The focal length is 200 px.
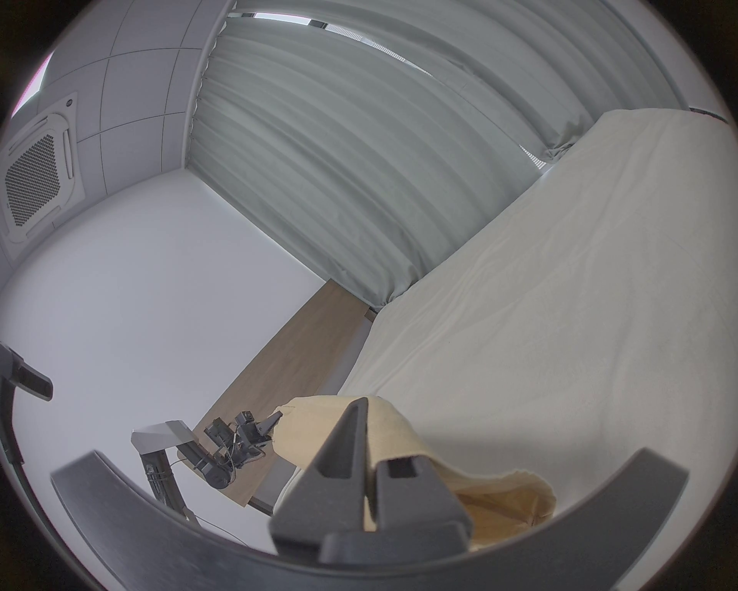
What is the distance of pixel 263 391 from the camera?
0.899 metres

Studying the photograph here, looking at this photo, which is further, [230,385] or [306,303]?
[306,303]

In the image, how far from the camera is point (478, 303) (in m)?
0.573

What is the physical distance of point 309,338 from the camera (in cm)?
120.5

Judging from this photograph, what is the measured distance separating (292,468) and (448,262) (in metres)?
1.337

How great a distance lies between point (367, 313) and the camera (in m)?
1.590

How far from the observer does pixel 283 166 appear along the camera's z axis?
115.9 cm

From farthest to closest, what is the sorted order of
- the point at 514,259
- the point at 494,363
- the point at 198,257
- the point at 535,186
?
the point at 198,257, the point at 535,186, the point at 514,259, the point at 494,363

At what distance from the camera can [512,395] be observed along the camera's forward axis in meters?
0.284

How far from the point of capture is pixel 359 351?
1.375 meters

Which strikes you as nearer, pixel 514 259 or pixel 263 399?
pixel 514 259

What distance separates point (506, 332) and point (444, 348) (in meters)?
0.206

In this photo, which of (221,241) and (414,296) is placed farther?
(221,241)

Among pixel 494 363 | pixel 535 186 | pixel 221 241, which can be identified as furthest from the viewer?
pixel 221 241

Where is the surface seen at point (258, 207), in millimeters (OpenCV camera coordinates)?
(-884, -705, 1394)

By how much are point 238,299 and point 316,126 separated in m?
1.169

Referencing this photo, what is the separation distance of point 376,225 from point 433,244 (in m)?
0.367

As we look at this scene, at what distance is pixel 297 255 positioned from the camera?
1546 mm

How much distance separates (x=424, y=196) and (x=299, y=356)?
1147mm

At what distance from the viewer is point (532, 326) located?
0.341 m

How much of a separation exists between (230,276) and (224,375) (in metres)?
0.674

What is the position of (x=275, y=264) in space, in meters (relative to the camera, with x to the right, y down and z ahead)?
(-0.728, -0.247, 1.465)

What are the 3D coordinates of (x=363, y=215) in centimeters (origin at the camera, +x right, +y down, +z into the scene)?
(-3.3, -49.8, 118.5)
